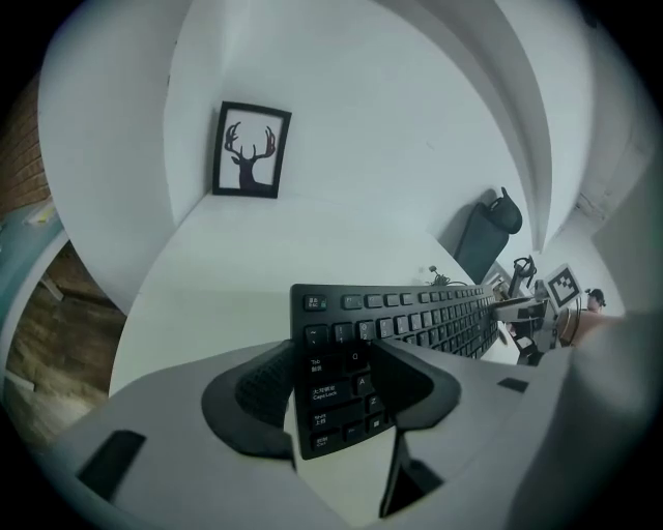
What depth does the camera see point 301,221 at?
~12.7 inches.
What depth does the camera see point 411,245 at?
~17.3 inches.
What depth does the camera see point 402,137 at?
~13.8 inches.
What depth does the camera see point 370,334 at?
~3.9 inches.
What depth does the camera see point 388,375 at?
~2.7 inches.
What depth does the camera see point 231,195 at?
~11.9 inches.
